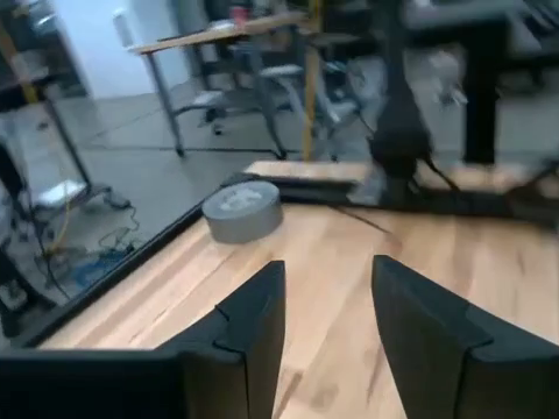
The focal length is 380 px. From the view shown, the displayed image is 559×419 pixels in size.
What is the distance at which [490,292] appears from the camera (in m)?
0.42

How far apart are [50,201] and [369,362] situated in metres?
2.73

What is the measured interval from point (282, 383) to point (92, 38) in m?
6.40

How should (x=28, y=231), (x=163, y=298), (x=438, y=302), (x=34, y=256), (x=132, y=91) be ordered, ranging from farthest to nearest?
(x=132, y=91) → (x=28, y=231) → (x=34, y=256) → (x=163, y=298) → (x=438, y=302)

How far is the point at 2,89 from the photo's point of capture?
222.9 centimetres

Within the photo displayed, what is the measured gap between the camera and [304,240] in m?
0.60

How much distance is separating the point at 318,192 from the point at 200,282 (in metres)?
0.27

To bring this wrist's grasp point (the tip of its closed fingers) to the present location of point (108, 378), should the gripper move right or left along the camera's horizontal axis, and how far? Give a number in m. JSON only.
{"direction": "left", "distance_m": 0.030}

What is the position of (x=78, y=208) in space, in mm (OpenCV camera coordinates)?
(-1481, -4, 2829)

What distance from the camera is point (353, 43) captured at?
87.6cm

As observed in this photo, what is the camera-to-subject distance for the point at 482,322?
2.61 inches

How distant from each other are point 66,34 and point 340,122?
511.2 cm

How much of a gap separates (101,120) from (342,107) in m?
3.84

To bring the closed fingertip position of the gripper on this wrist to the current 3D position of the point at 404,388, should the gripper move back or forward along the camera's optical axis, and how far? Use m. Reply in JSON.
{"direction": "back", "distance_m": 0.026}

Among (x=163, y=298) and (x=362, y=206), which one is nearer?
(x=163, y=298)

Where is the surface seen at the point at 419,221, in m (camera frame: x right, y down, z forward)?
(0.218, 0.019, 0.576)

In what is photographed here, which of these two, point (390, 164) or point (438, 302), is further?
point (390, 164)

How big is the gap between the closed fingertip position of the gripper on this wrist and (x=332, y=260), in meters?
0.44

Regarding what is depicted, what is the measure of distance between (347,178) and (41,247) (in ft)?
7.72

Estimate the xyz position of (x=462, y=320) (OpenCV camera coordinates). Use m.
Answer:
(0.033, 0.020, 0.067)

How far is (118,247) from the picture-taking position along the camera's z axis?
2.21m

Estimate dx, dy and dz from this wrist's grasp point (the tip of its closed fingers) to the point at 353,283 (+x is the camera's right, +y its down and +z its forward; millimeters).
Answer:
(83, 76, 379)

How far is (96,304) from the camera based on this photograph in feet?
1.85

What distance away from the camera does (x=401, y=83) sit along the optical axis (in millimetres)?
539

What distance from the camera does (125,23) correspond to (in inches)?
213.72

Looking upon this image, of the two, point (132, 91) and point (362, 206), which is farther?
point (132, 91)

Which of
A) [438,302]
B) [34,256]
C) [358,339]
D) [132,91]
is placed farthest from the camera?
[132,91]
